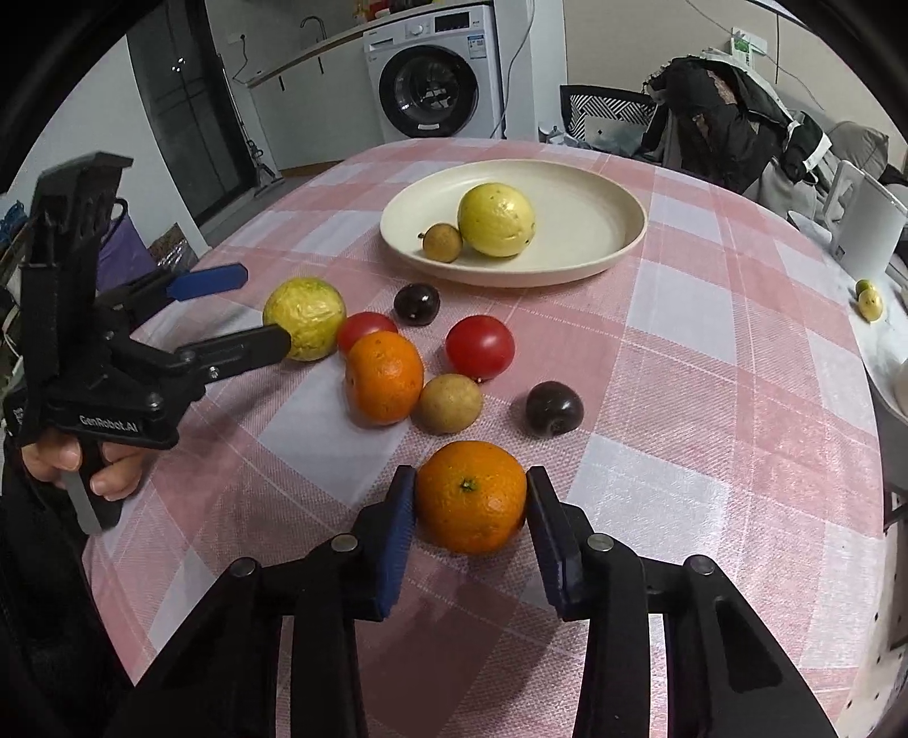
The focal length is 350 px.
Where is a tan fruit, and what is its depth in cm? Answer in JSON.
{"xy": [452, 403], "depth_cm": 12.8}
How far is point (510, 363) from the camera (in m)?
0.16
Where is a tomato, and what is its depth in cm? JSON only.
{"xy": [480, 347], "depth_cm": 13.9}
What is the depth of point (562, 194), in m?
0.25
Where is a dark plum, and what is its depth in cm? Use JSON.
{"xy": [555, 409], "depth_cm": 12.3}
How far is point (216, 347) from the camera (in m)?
0.11
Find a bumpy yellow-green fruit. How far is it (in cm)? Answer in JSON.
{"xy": [305, 318], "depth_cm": 14.9}
